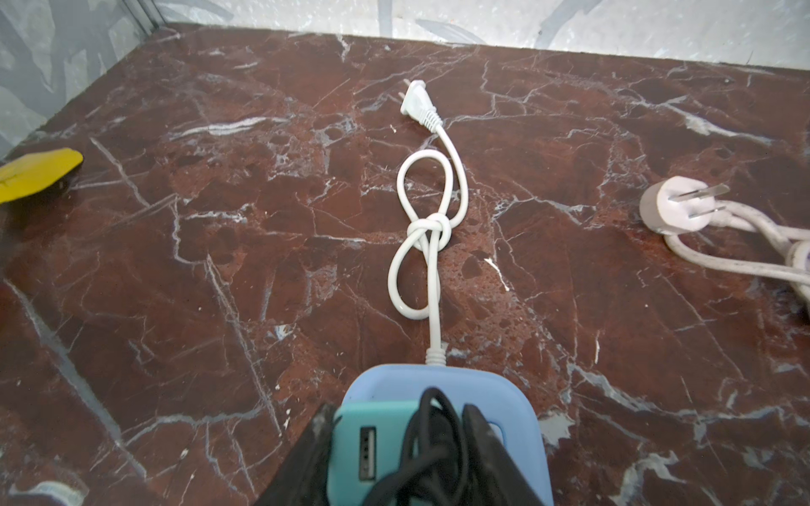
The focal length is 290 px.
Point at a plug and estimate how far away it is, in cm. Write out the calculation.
Pixel: (679, 206)
Edge pixels: (677, 234), (688, 178)
Size in the image = sqrt((688 - 677)^2 + (234 - 178)^2) = 57 px
Real size: about 3.6 cm
Distance from the camera = focal length * real size / size in the image = 290 * 3.6 / 57 = 18.3 cm
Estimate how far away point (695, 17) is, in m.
0.306
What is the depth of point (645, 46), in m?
0.334
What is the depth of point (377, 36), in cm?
36.8
